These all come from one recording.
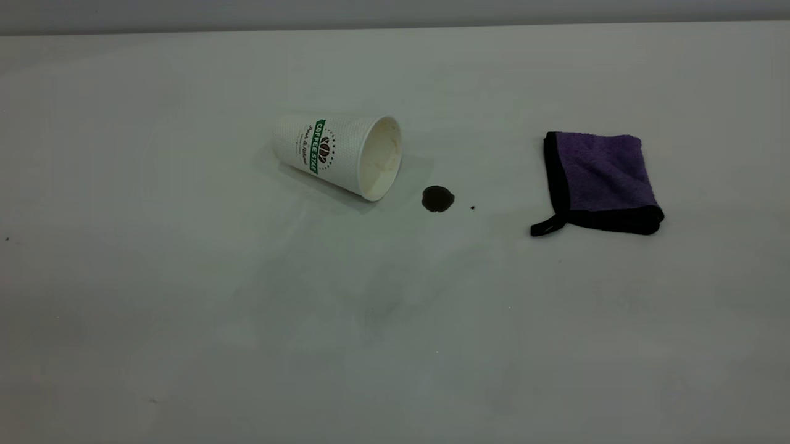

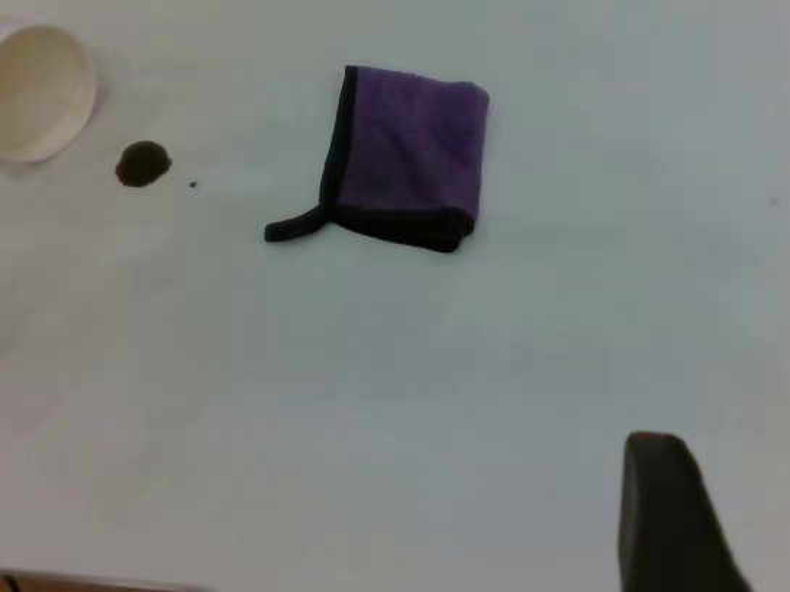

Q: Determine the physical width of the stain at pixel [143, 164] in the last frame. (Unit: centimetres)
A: 3.5 cm
